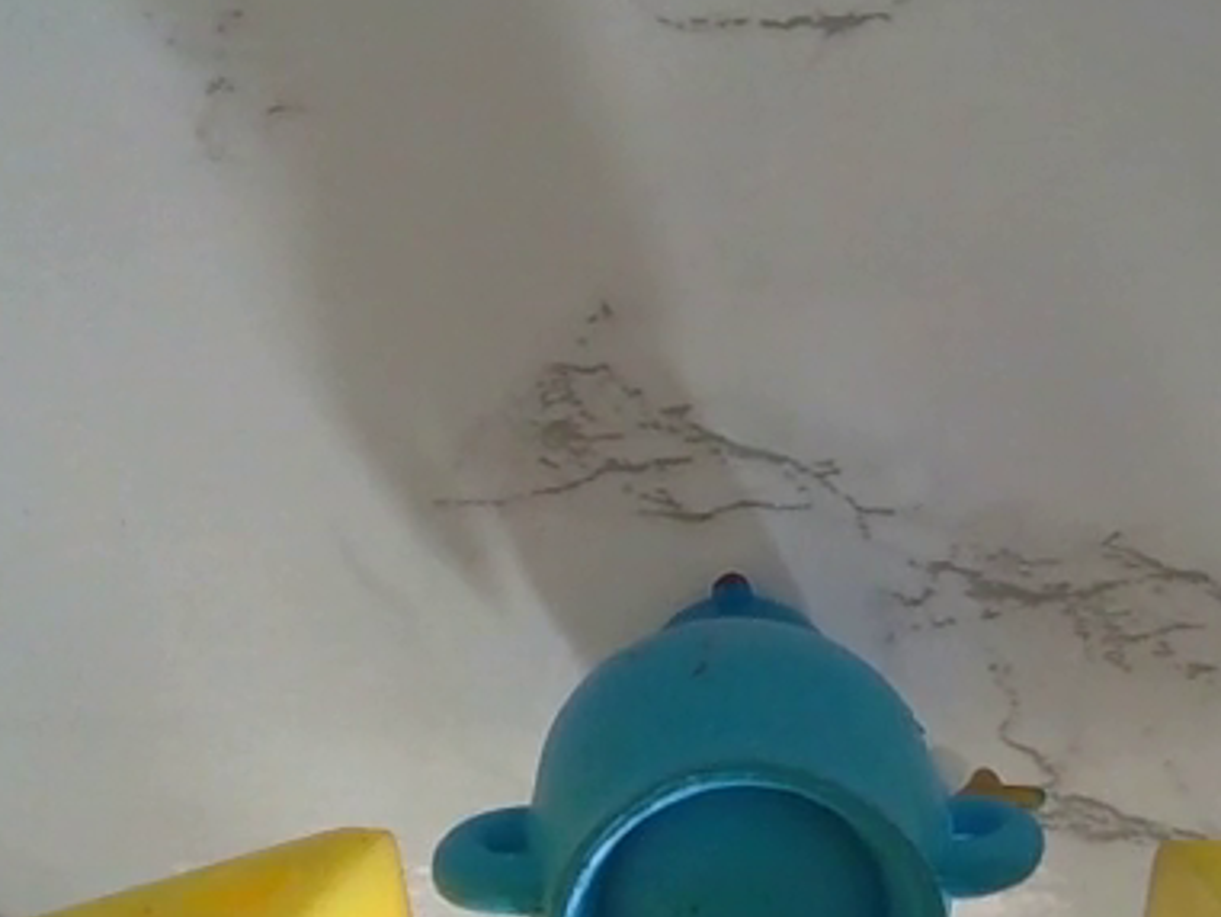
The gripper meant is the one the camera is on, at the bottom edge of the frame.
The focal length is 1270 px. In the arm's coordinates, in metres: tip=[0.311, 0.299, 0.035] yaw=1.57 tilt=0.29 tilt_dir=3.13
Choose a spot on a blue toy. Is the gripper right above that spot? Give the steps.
Blue toy: pixel (745, 832)
Going straight down, the gripper lands at: (779, 901)
Gap right in the image ≈ -0.002 m
Gap up in the image ≈ 0.014 m
Image right, in the arm's axes = (cos(yaw), sin(yaw)) = (cos(1.57), sin(1.57)) = (0.001, 1.000)
Image up, in the arm's axes = (-sin(yaw), cos(yaw)) = (-1.000, 0.001)
Move = gap right * image right + gap up * image up = -0.002 * (0.001, 1.000) + 0.014 * (-1.000, 0.001) = (-0.014, -0.002) m
New position = tip + move = (0.311, 0.299) + (-0.014, -0.002) = (0.297, 0.297) m
Distance to move = sqrt((-0.014)^2 + (-0.002)^2) = 0.014 m
Lined up (within 0.02 m)? 0.014 < 0.02, so yes
